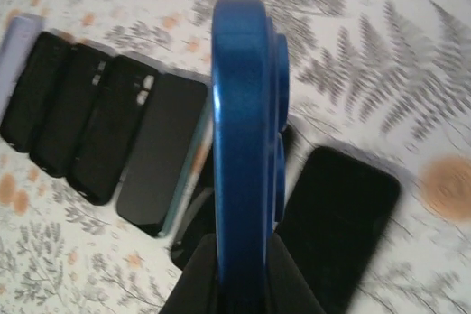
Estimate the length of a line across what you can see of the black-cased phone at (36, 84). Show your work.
Physical size ≈ 15.0 cm
Endpoints: (11, 145), (57, 36)
Size in pixels = √((57 − 11)² + (145 − 36)²) = 118 px
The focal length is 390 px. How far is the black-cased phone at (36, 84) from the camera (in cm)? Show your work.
Depth = focal length × physical size ÷ size in pixels = 390 × 15.0 ÷ 118 = 49.6 cm
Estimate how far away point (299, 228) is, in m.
0.279
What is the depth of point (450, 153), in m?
0.247
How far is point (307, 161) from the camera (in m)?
0.287
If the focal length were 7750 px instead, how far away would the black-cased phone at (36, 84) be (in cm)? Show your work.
Depth = focal length × physical size ÷ size in pixels = 7750 × 15.0 ÷ 118 = 985.2 cm
